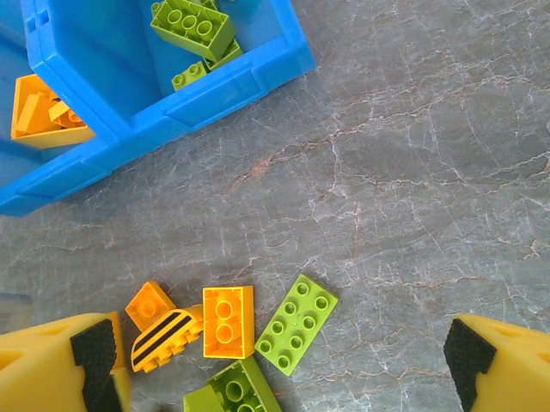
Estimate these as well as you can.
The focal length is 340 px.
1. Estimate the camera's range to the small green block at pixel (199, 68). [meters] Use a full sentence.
Along the camera's viewing axis, the small green block at pixel (199, 68) is 0.279 meters out.
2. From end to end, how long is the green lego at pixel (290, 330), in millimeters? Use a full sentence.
The true length of the green lego at pixel (290, 330), not its pixel size, is 63 millimeters.
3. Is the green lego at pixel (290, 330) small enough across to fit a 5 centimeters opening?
Yes
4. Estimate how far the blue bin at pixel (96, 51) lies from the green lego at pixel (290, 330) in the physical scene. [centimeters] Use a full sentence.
The distance separating the green lego at pixel (290, 330) and the blue bin at pixel (96, 51) is roughly 24.3 centimeters.
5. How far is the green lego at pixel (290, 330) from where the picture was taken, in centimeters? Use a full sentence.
The distance from the camera to the green lego at pixel (290, 330) is 23.3 centimeters.
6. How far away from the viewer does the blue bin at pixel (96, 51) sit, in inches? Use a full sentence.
Seen from the camera, the blue bin at pixel (96, 51) lies at a depth of 9.5 inches.
